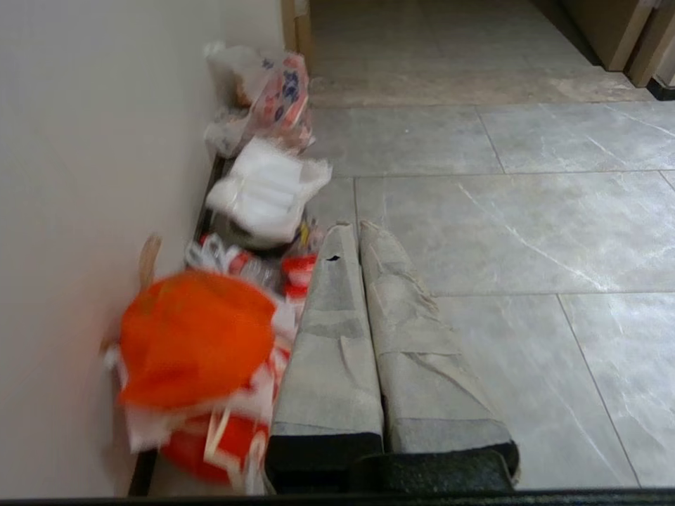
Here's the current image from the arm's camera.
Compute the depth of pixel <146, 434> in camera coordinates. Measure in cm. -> 55.7
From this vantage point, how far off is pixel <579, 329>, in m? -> 0.911
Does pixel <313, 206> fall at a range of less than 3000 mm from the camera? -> Yes
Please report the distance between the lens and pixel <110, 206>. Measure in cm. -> 62.8
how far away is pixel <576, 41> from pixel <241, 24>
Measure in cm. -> 133.3
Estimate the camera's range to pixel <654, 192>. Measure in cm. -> 119.7
